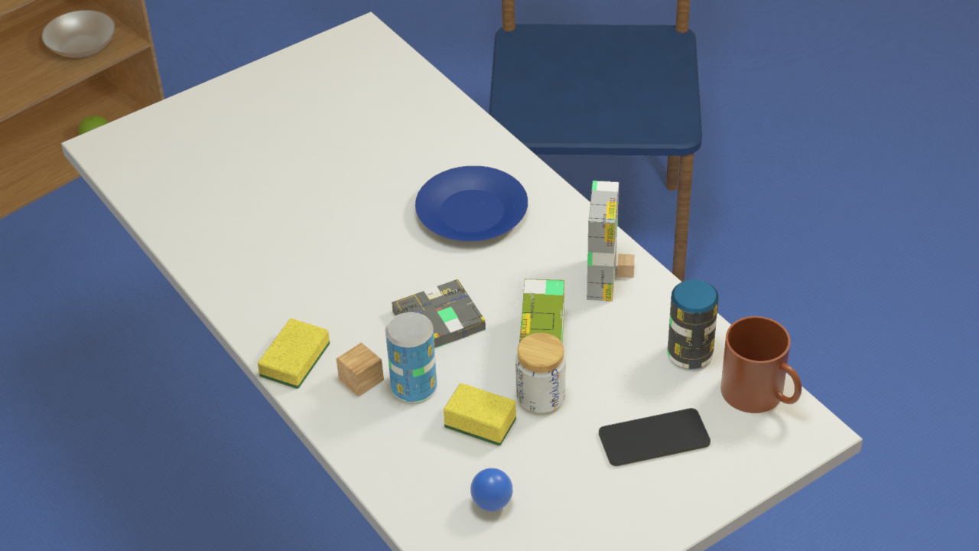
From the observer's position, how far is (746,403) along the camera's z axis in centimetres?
234.8

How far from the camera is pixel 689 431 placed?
2.33m

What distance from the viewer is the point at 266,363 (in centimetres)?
241.1

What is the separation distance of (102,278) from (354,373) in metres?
1.65

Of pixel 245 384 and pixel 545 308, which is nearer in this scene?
pixel 545 308

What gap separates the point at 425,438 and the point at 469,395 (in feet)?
0.28

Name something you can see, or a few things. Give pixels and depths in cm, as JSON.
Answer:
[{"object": "can", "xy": [411, 357], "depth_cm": 232.0}]

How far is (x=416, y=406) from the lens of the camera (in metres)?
2.38

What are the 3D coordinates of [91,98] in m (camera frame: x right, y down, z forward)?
(-1.016, -0.452, 4.326)

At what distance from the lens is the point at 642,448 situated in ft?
7.58

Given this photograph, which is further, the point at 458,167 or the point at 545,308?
the point at 458,167

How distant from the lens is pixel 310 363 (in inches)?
95.56

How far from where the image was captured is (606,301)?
252.4 centimetres

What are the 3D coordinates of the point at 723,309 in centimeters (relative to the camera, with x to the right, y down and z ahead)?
(51.6, 7.5, 373.9)

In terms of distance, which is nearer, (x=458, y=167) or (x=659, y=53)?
(x=458, y=167)

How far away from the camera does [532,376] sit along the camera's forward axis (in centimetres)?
231.2

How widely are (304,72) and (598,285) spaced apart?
750 mm

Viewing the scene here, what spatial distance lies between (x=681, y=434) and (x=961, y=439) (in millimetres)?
1334
